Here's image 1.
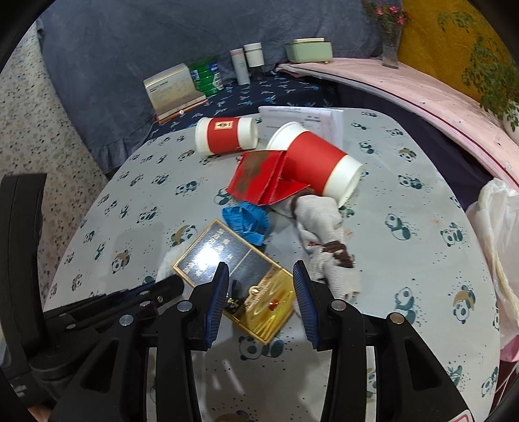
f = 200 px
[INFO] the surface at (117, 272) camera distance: 20 centimetres
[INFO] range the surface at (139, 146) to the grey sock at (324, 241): 94 centimetres
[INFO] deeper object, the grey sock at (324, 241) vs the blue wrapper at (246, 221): the blue wrapper
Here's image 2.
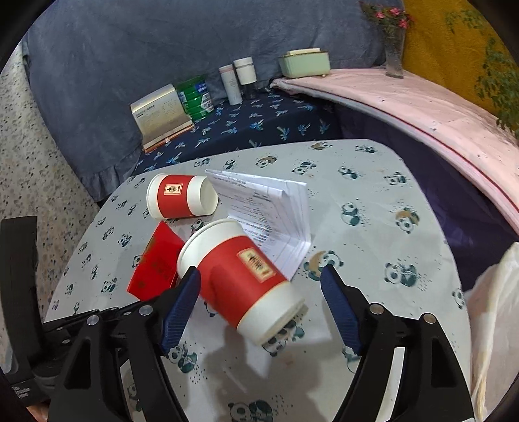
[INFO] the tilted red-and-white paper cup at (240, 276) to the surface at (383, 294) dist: 12 centimetres
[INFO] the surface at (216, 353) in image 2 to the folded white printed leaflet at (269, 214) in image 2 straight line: 13 centimetres
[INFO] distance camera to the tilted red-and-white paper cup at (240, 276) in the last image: 12 centimetres
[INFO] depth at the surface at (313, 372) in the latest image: 11 centimetres
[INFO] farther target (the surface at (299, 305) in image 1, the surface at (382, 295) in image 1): the surface at (382, 295) in image 1
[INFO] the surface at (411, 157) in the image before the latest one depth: 23 centimetres
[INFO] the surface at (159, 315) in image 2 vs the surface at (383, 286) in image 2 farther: the surface at (383, 286) in image 2
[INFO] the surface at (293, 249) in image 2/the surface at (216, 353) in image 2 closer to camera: the surface at (216, 353) in image 2
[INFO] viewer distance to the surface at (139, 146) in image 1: 77 centimetres
